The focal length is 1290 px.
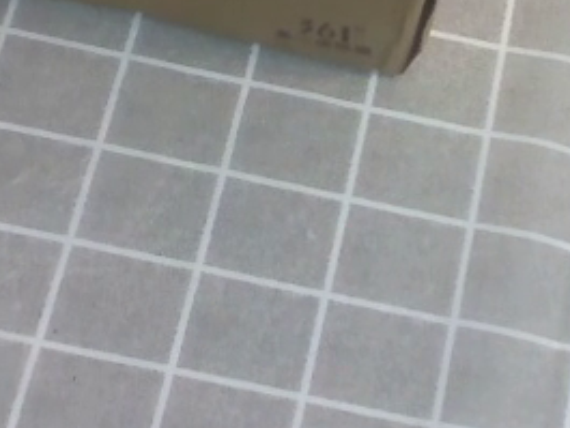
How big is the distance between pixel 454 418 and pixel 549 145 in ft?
0.375

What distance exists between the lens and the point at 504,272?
478 mm

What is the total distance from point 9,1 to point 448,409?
0.758 feet

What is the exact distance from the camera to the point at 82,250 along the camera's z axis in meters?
0.478

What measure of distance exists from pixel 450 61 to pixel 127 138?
13.0 centimetres

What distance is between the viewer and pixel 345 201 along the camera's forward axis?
487 mm

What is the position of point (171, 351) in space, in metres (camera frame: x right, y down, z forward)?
(-0.040, 0.049, 0.466)

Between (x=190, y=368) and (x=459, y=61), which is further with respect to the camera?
(x=459, y=61)

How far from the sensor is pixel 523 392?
0.463 metres

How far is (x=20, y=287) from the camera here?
18.61 inches

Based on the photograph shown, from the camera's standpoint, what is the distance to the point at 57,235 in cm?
48.0

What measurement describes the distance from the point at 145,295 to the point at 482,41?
0.167m

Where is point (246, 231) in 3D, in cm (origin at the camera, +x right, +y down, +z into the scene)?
(-1.4, 0.6, 48.2)

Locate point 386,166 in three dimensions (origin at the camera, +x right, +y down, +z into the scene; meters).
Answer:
(0.039, -0.018, 0.492)

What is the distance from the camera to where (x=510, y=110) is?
0.501 metres

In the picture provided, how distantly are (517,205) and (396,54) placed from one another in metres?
0.074

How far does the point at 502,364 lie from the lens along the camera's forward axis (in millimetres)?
466

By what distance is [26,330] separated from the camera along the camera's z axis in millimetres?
467

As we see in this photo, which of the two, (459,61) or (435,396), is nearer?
(435,396)

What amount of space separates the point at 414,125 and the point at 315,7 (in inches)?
2.62
